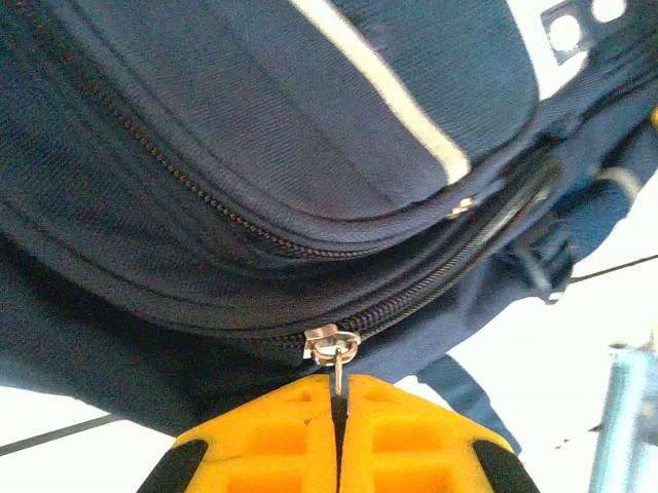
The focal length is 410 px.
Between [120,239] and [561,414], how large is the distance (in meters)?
0.28

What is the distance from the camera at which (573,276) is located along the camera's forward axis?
0.27m

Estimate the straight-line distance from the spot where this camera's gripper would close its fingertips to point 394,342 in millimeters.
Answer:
67

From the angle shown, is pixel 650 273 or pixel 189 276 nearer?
pixel 189 276

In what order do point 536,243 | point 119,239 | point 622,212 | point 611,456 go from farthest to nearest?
point 611,456 > point 622,212 > point 536,243 > point 119,239

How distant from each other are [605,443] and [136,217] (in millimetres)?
323

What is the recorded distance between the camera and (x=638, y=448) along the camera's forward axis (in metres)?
0.28

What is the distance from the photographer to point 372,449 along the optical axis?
0.06 metres

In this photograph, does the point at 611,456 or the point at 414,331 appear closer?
the point at 414,331

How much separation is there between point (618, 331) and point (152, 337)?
1.007ft

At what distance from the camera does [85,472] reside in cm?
15.8

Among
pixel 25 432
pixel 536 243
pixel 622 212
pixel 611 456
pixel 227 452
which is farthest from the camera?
pixel 611 456

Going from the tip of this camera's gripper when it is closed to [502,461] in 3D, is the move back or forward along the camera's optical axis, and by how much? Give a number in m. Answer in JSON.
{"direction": "back", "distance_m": 0.035}

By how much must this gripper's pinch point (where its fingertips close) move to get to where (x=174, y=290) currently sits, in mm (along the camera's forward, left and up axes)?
(14, 42, 23)

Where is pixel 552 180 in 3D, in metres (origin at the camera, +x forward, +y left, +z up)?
(0.170, -0.095, 0.029)

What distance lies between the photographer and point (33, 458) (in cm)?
15.2

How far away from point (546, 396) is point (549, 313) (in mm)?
53

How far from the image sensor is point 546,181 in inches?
6.59

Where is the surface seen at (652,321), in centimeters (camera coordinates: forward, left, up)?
(30.0, -24.3, -5.5)

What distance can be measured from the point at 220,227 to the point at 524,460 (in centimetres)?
24.7

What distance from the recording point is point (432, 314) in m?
0.16

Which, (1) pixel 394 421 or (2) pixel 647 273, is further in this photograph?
(2) pixel 647 273

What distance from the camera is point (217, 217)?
10.4 cm

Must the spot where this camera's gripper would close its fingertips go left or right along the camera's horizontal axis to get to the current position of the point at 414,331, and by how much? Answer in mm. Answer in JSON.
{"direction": "right", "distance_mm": 33}

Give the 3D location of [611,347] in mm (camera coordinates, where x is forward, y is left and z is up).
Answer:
(280, -198, -69)

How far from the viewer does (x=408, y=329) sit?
0.16 metres
